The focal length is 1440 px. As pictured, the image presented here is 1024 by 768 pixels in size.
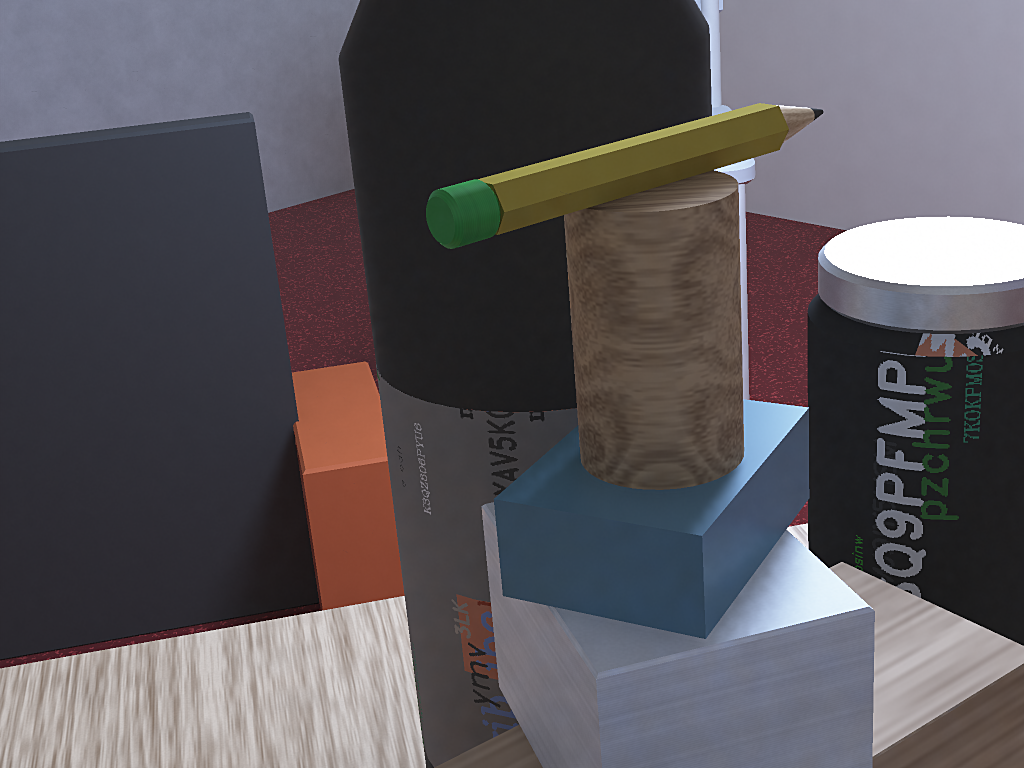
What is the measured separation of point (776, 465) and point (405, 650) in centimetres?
27.4

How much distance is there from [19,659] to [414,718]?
4.699 feet

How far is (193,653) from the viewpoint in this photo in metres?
0.540

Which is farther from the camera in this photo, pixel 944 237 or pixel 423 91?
pixel 944 237

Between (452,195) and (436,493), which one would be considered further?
(436,493)

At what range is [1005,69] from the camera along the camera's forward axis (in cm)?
276.8

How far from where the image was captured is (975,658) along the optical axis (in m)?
0.332

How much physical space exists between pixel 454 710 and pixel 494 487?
7.2 cm

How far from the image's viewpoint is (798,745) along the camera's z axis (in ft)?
0.889

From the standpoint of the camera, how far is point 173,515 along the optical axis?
176.0 cm

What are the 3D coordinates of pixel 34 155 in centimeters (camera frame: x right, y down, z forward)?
(-52.2, -25.0, 157.7)

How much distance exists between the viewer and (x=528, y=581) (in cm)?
27.5

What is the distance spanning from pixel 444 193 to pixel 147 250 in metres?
1.468

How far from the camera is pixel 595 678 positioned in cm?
25.2

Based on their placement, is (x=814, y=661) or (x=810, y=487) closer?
(x=814, y=661)

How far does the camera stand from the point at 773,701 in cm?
26.5

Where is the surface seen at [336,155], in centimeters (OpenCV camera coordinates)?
(-46.3, -60.3, 381.2)
